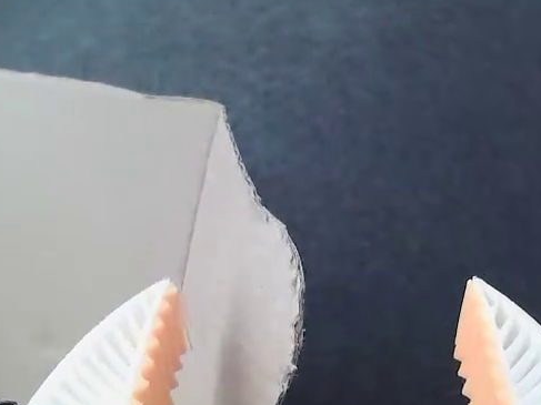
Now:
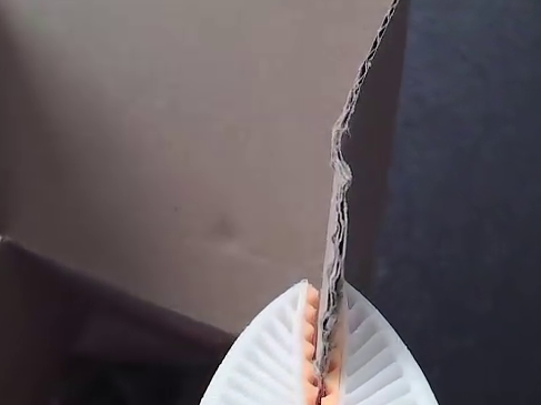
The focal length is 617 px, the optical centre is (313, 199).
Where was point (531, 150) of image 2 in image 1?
[367, 221]
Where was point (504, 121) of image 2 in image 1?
[338, 189]
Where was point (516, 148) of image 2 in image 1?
[350, 219]
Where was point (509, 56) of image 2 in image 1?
[346, 114]
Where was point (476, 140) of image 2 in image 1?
[306, 212]
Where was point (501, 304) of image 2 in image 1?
[337, 391]
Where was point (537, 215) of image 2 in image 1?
[373, 293]
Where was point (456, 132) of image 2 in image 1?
[285, 205]
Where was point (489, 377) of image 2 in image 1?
out of view
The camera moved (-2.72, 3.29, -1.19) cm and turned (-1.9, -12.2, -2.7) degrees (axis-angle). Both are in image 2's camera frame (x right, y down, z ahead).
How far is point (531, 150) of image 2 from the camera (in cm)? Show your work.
Match in image 1: (367, 221)
Lens distortion: too large to triangulate
Estimated depth: about 34.2 cm
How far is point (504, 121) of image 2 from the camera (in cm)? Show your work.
Match in image 1: (338, 189)
Lens distortion: too large to triangulate
Estimated depth: about 35.8 cm
